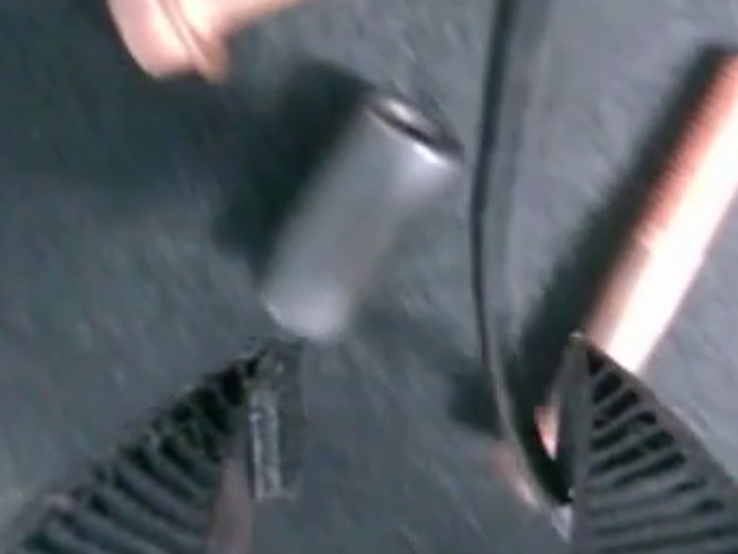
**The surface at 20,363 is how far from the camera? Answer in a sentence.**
It's roughly 188 mm from the lens.

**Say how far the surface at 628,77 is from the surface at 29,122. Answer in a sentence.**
That's roughly 100 mm.

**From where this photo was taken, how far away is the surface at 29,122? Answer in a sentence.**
It's roughly 168 mm from the lens.

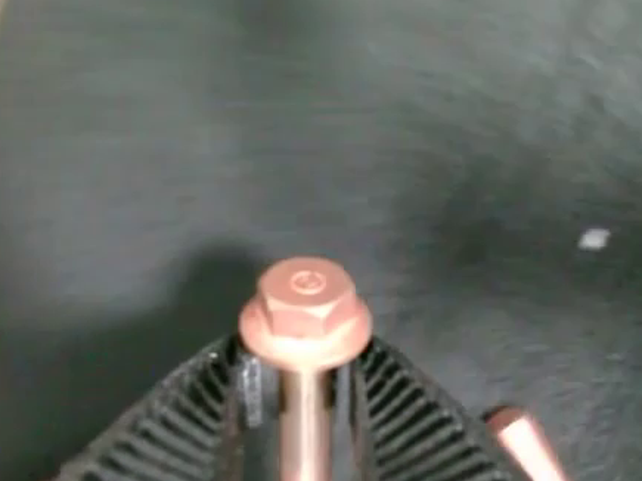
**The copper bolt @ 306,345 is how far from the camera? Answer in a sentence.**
It's roughly 112 mm from the lens.

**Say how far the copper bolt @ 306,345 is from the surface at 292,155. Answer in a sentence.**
That's roughly 42 mm.

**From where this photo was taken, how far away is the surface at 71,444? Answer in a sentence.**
It's roughly 169 mm from the lens.

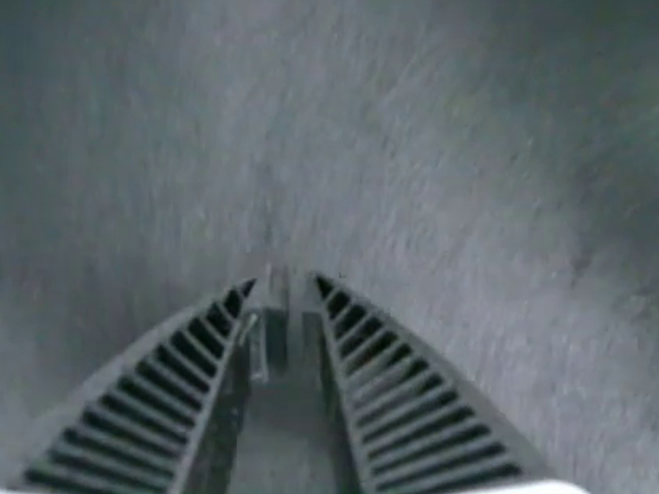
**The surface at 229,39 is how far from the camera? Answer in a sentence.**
It's roughly 236 mm from the lens.

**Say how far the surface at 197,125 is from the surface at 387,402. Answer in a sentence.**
That's roughly 166 mm.

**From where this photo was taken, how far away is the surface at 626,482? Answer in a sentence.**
It's roughly 260 mm from the lens.

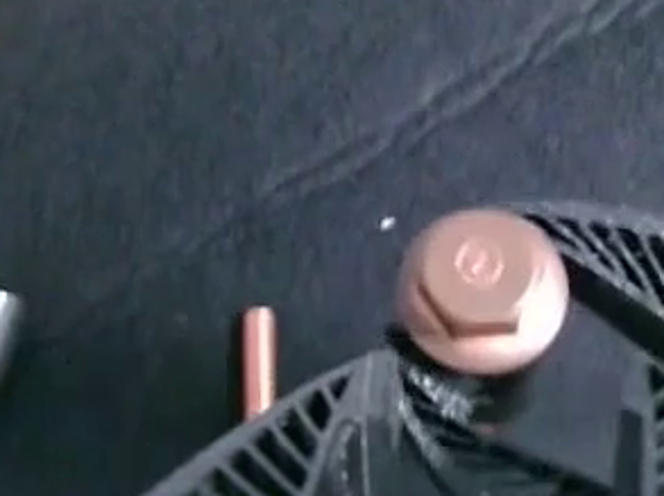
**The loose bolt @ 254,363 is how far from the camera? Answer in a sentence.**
It's roughly 289 mm from the lens.

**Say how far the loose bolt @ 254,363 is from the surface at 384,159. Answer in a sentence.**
That's roughly 71 mm.

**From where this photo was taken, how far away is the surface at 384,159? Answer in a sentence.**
It's roughly 307 mm from the lens.

